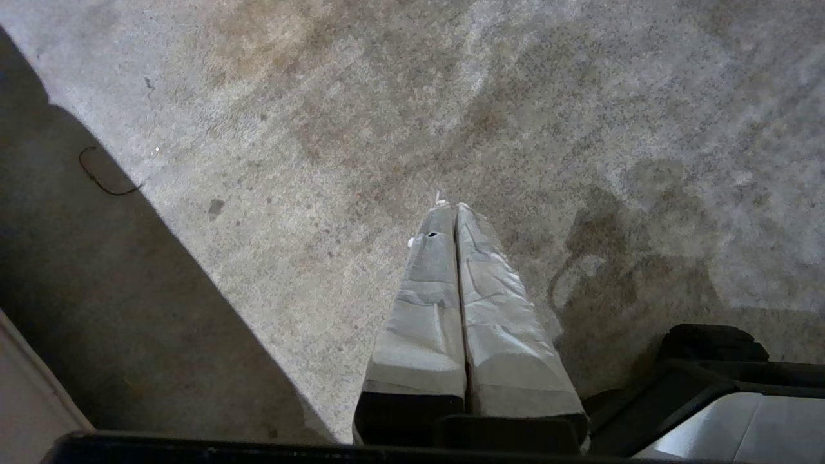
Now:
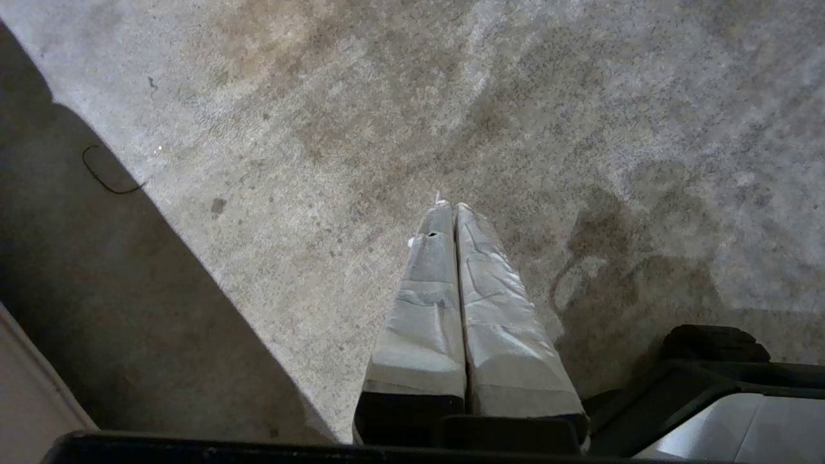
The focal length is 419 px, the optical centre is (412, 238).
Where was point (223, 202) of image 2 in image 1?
[221, 203]
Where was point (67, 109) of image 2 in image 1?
[64, 110]
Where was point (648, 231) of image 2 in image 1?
[646, 230]
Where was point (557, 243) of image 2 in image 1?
[555, 242]
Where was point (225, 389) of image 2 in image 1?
[223, 391]
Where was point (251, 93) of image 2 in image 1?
[248, 93]
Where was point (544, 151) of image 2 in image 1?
[543, 151]
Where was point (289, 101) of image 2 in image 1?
[287, 102]
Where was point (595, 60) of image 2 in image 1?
[593, 60]
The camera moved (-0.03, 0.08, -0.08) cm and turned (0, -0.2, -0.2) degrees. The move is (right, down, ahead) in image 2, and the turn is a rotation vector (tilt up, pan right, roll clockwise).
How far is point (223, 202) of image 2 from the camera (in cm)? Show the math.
Match in image 1: (221, 203)
Lens distortion: small
Without the rotation = (221, 203) rotated by (0, 0.2, 0.2) degrees = (223, 202)
Shift in x = 223 − 223 = 0 px, too small to triangulate
Depth ≈ 57.6 cm
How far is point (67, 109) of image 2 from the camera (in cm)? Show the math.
Match in image 1: (64, 110)
Lens distortion: small
Without the rotation = (64, 110) rotated by (0, 0.2, 0.2) degrees = (67, 109)
Shift in x = 67 − 67 = 0 px, too small to triangulate
Depth ≈ 58.0 cm
